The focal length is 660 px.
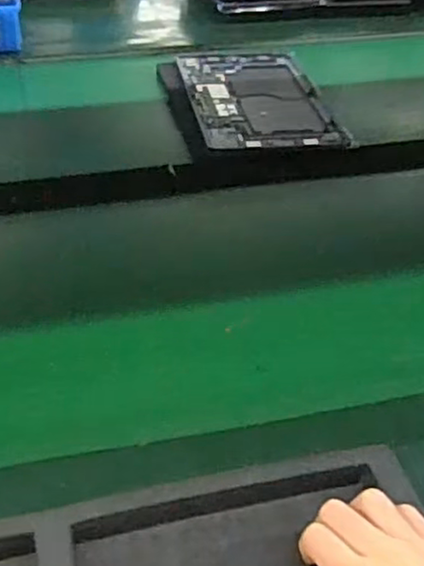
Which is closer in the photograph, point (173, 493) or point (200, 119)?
point (173, 493)

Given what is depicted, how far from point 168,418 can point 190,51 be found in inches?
24.54

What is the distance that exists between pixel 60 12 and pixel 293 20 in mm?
416

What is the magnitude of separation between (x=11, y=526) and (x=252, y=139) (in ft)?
1.722

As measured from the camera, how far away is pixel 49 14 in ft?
3.700

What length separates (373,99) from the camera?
1277mm

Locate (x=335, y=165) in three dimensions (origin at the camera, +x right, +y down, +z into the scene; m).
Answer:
(0.142, -0.137, 0.781)

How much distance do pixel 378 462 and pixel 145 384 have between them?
18.7 centimetres

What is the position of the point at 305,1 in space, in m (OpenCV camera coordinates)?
(0.151, -0.458, 1.074)

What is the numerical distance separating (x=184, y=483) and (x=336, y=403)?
0.476ft

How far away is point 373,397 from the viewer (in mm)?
519

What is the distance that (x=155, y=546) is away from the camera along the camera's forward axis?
40.4cm

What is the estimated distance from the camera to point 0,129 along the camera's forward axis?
3.080 ft

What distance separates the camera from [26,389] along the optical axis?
529 mm

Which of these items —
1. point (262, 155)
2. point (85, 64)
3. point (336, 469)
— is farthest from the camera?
point (85, 64)

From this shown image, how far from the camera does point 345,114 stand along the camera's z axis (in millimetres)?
1313

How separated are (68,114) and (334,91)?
595 millimetres

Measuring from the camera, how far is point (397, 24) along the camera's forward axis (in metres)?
1.162

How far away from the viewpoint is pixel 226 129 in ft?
2.565

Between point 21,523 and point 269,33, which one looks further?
point 269,33

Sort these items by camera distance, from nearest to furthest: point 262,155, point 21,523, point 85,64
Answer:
point 21,523 < point 262,155 < point 85,64

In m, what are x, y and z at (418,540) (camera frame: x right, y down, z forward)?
(0.109, 0.137, 0.373)

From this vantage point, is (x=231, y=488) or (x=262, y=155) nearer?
(x=231, y=488)
